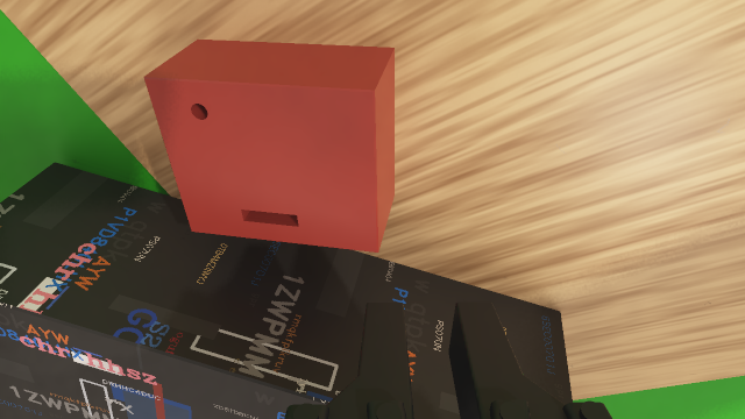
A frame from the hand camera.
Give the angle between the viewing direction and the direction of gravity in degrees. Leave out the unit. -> 38
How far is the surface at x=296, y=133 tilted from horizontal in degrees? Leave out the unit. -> 0
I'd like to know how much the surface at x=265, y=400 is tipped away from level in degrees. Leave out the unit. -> 0
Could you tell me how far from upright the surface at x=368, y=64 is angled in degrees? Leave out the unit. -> 0
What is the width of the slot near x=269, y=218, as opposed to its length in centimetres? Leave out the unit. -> 0.5
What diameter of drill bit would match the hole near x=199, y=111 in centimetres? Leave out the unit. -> 0.5
